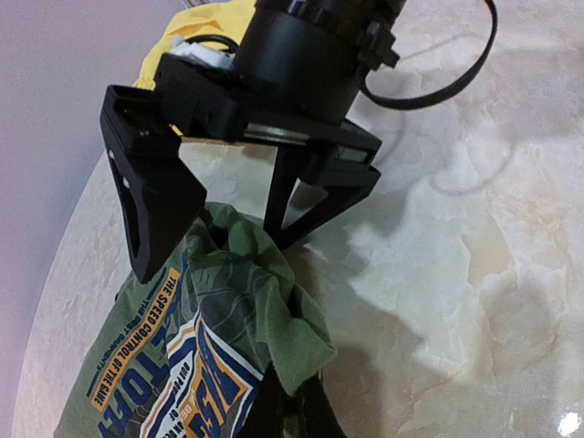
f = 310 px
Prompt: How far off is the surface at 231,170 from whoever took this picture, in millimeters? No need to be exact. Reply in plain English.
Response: 268 millimetres from the camera.

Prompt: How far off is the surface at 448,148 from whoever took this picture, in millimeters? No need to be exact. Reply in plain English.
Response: 186 millimetres from the camera.

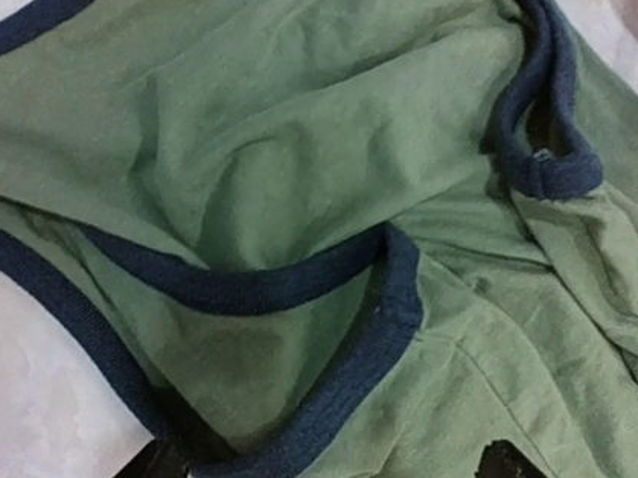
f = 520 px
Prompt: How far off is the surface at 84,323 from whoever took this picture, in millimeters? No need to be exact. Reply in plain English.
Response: 170 millimetres from the camera.

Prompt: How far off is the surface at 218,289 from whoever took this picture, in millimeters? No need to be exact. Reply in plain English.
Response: 162 millimetres from the camera.

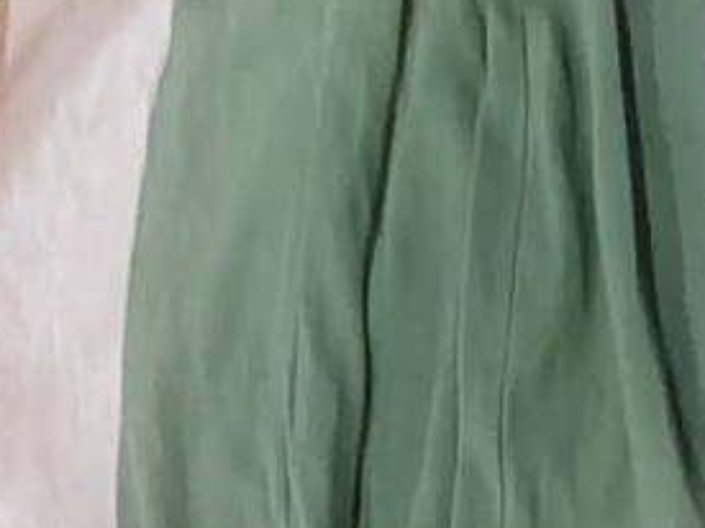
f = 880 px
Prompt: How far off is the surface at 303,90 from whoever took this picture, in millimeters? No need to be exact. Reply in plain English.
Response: 312 millimetres from the camera.

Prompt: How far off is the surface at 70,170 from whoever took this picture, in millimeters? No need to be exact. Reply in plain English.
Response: 392 millimetres from the camera.

